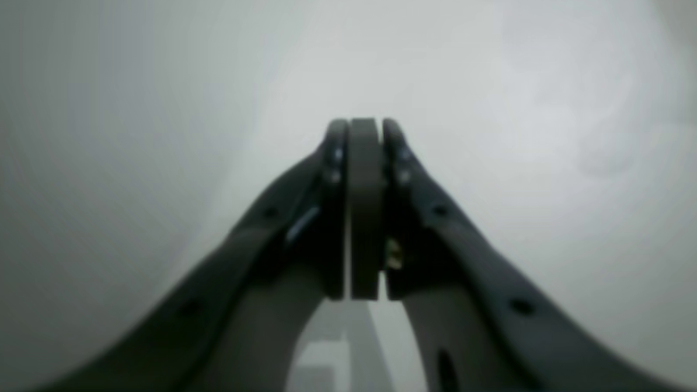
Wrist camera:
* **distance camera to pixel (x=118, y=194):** 22.4 cm
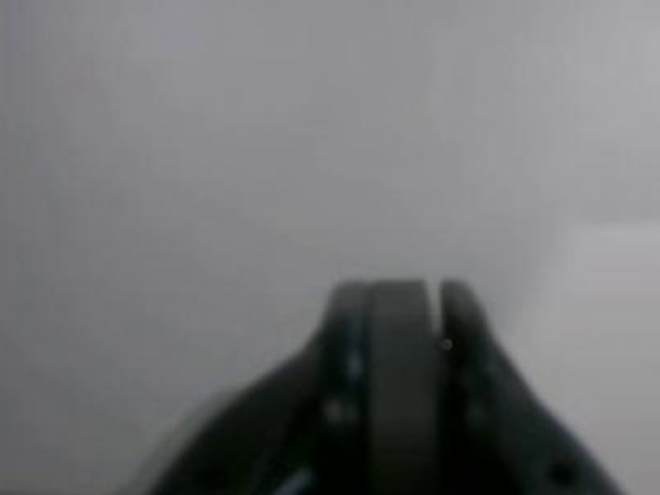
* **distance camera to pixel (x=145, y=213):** 16.8 cm
